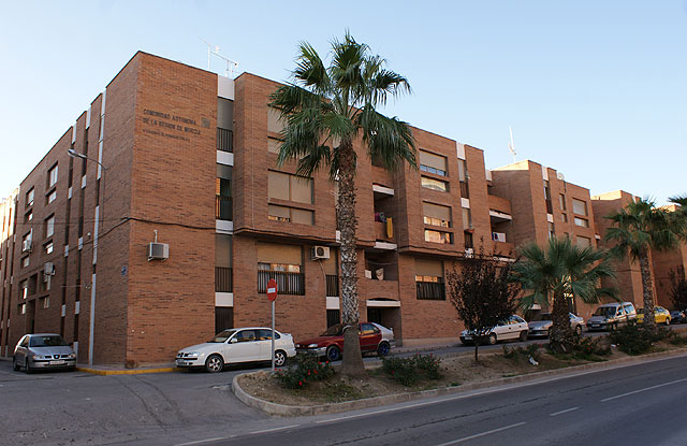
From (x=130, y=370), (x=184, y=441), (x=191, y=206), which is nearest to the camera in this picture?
(x=184, y=441)

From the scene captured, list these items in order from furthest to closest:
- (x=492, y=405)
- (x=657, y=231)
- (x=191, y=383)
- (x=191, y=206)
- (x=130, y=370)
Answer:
(x=657, y=231), (x=191, y=206), (x=130, y=370), (x=191, y=383), (x=492, y=405)

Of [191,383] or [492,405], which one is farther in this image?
[191,383]

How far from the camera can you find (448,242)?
3209 centimetres

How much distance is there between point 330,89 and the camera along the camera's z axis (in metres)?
15.3

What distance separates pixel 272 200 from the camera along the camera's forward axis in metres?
23.8

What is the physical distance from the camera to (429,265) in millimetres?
31844

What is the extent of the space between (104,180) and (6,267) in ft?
76.4

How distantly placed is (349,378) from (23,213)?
111 feet

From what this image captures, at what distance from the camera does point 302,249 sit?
25734mm

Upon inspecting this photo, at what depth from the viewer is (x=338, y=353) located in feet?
65.5

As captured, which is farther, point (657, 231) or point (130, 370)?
point (657, 231)

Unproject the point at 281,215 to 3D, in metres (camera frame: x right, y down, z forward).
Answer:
(-2.86, -0.35, 24.31)

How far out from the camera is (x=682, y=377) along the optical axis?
1461 cm

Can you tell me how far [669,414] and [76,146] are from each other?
29071 mm

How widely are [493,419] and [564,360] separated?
34.9 ft

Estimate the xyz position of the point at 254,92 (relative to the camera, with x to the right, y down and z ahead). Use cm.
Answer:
(-410, -601, 2427)

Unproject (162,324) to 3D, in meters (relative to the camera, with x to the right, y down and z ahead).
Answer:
(-7.02, 3.91, 20.34)

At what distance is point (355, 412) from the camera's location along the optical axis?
11.3 m

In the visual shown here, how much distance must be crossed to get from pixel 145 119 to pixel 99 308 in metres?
8.30

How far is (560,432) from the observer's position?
8.07 m

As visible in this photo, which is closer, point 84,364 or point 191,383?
point 191,383

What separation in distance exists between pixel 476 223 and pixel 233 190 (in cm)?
1721
